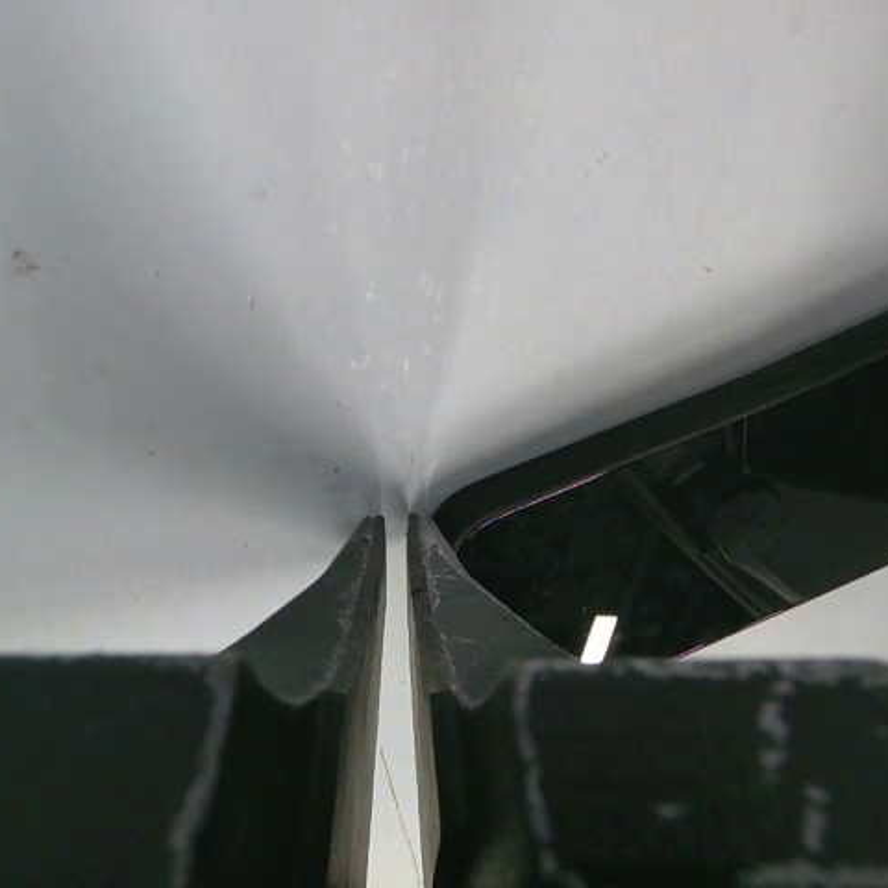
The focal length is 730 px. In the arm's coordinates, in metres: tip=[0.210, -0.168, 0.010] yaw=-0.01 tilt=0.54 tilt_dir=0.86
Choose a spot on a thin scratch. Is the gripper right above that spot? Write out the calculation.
Thin scratch: pixel (402, 818)
Spot straight below the gripper: (388, 528)
Error right in the image ≈ 0.004 m
Error up in the image ≈ -0.098 m
Image right, in the arm's axes = (cos(yaw), sin(yaw)) = (cos(-0.01), sin(-0.01)) = (1.000, -0.010)
Image up, in the arm's axes = (-sin(yaw), cos(yaw)) = (0.010, 1.000)
Move = error right · image right + error up · image up = 0.004 · (1.000, -0.010) + (-0.098) · (0.010, 1.000) = (0.003, -0.098) m
Target = tip + move = (0.210, -0.168) + (0.003, -0.098) = (0.213, -0.266) m
Distance to move = √(0.003² + (-0.098)²) = 0.098 m
Lined up (within 0.02 m)? 0.098 ≥ 0.02, so no
